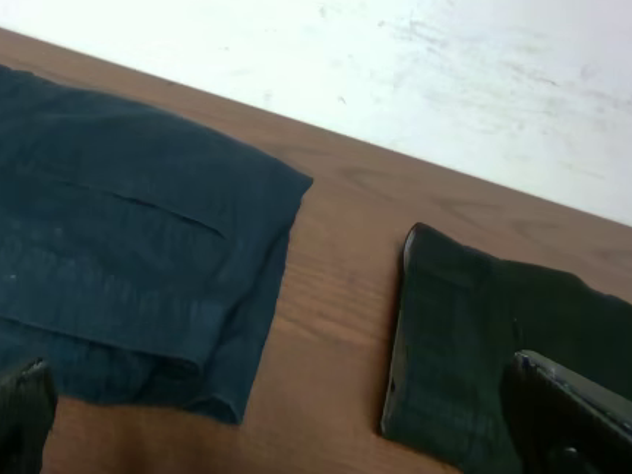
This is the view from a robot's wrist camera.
Find the left/right offset of the cloth @ 489,306 relative to the tips of the gripper. (Unit: m) Roughly is fine. Digits only. Count left as positive.
-0.16
If the hand keeps moving straight where it points, how far until the fingertips are level with the cloth @ 489,306, in m? Roughly is fine. Digits only.
0.22
Tell me the sideways distance I'd have to cover to line up with the black garment @ 50,224. (Unit: m) Roughly is fine. Digits only. Count left as positive.
0.13
Looking down the gripper's axis, how far ahead of the tips is the black garment @ 50,224, in m? Roughly is fine. Digits only.
0.17
